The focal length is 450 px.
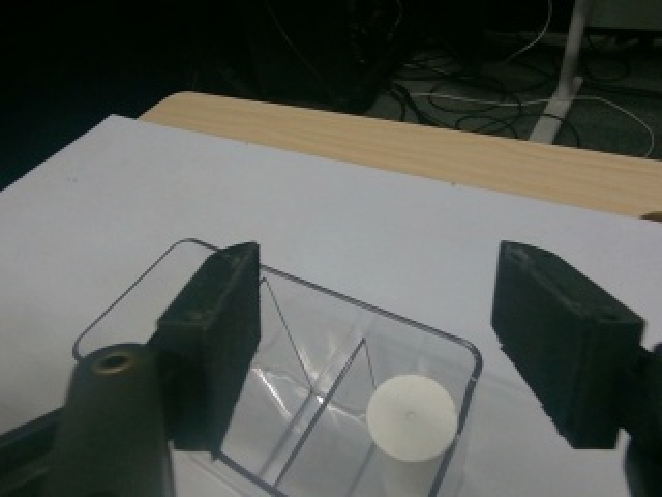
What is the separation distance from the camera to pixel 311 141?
1.448 feet

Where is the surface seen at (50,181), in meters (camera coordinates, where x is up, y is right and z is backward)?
(0.064, -0.268, -0.432)

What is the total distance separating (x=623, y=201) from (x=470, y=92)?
125.7 centimetres

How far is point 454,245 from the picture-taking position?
0.291m

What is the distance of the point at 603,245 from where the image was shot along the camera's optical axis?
0.880 feet

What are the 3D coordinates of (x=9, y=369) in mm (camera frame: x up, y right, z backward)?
(-77, -203, -286)

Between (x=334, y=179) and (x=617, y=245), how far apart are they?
0.663ft

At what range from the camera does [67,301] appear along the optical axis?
319mm

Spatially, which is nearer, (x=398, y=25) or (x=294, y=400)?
(x=294, y=400)

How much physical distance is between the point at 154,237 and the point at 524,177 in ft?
0.966

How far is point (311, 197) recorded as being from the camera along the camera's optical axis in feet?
1.151

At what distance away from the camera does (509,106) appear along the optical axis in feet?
4.442

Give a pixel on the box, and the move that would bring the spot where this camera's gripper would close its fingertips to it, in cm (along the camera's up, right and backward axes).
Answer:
(294, 394), offset (-7.1, -3.0, -12.6)

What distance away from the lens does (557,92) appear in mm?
1316

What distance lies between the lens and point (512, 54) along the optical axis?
157.2 centimetres

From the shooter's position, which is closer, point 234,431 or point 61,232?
point 234,431

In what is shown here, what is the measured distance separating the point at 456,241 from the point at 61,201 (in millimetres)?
346
